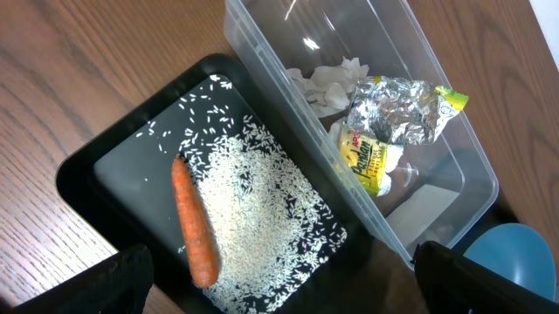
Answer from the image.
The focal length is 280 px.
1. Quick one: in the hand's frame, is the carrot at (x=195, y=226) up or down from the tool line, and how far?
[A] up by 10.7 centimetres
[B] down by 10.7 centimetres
B
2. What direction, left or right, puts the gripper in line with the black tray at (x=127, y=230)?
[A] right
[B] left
B
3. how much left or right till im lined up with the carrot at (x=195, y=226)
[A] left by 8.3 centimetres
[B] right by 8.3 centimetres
A
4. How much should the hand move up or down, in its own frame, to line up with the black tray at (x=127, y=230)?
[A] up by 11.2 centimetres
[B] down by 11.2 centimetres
B
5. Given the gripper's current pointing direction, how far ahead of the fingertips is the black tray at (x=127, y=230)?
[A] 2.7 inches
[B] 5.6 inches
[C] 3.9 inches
B
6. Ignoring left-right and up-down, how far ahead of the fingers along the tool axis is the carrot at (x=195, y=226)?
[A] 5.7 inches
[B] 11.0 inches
A
